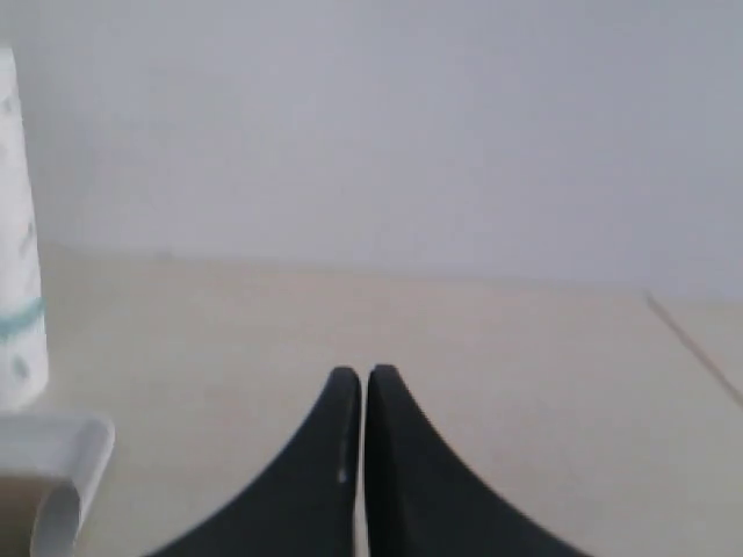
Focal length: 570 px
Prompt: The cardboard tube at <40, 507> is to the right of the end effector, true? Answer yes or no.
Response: no

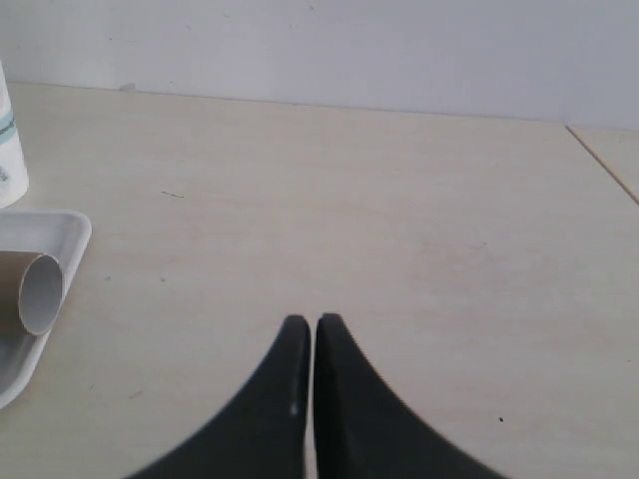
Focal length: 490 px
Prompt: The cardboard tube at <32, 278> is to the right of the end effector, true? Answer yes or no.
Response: no

